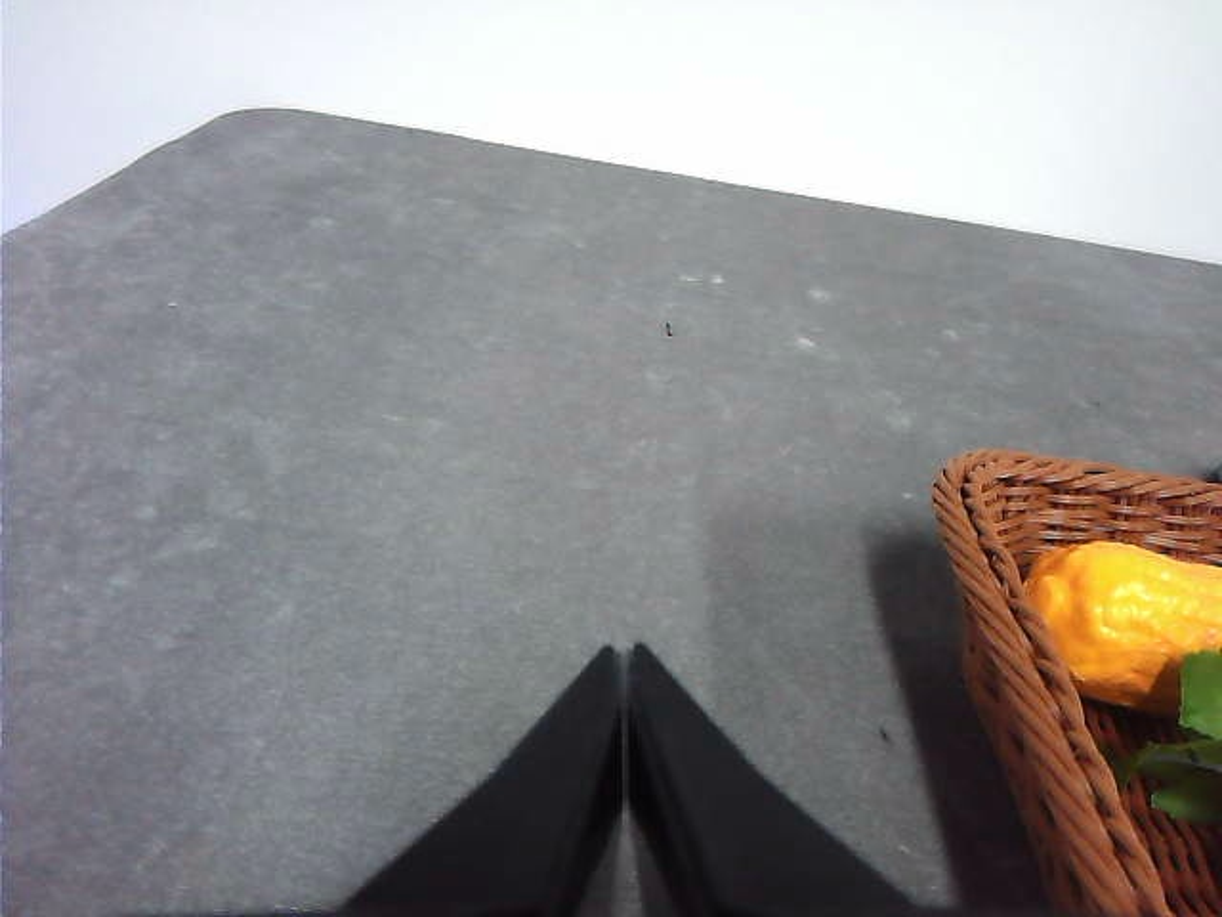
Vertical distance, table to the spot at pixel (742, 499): 0 mm.
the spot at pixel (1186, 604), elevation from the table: 61 mm.
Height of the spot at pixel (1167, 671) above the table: 46 mm.
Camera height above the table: 212 mm.
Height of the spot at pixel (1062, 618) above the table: 48 mm.
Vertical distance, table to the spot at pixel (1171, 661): 49 mm.
